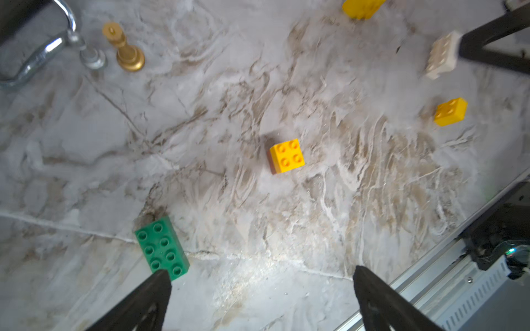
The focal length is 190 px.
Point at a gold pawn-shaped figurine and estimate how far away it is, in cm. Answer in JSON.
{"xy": [125, 47], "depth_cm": 20.1}
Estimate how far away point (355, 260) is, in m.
0.275
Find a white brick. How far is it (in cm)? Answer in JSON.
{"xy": [441, 55], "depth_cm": 31.9}
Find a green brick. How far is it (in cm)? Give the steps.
Location: (162, 248)
Edge pixels: (150, 223), (175, 279)
Size in the image = sqrt((175 - 150)^2 + (279 - 223)^2) = 61 px
Real size ≈ 6.3 cm
Depth = focal length * real size / size in the image = 190 * 6.3 / 61 = 19.6 cm
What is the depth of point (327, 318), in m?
0.258
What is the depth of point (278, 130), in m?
0.264
